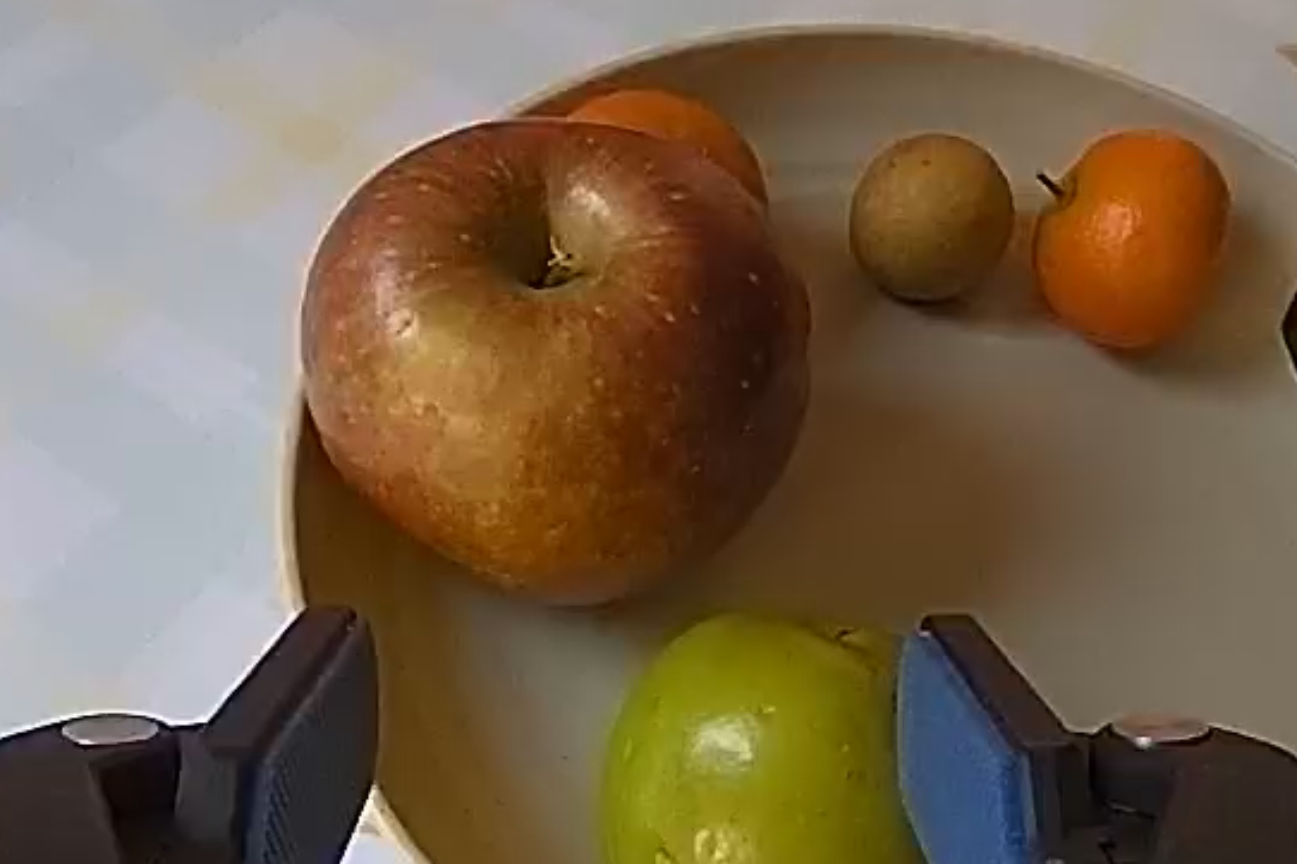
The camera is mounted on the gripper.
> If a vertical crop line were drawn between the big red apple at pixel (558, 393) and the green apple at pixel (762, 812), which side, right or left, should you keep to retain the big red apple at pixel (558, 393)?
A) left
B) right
A
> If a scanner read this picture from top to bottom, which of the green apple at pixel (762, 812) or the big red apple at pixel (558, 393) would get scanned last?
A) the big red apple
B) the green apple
B
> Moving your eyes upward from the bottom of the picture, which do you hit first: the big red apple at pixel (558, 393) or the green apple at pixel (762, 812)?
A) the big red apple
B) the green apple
B
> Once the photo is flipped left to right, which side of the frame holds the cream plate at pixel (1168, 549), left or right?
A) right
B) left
B
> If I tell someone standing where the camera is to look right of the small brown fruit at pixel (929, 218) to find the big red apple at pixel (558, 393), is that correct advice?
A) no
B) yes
A
